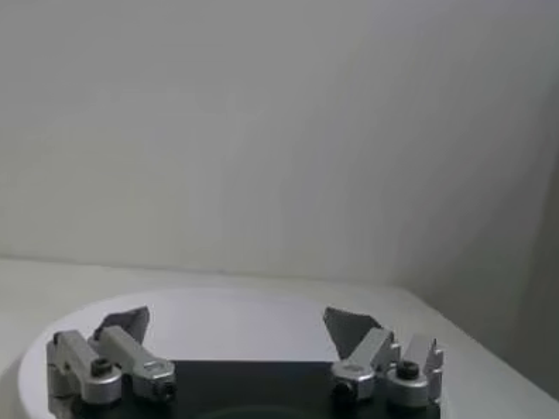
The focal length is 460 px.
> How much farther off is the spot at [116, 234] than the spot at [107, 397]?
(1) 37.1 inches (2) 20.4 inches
(2)
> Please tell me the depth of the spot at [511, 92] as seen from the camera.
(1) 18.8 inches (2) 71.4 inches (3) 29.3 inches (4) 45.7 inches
(3)
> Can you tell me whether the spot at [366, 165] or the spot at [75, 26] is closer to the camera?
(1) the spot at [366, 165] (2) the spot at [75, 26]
(2)
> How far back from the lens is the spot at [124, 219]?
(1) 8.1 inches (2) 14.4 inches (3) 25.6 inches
(3)
